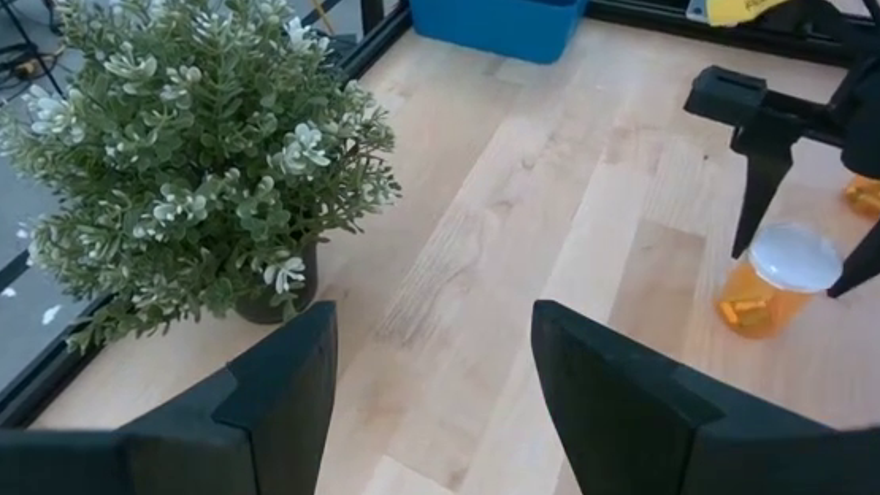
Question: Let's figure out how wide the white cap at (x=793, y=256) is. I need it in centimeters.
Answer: 4.9

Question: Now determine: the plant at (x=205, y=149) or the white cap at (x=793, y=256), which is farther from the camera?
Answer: white cap

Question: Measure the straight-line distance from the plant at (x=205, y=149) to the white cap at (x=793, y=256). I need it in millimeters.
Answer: 325

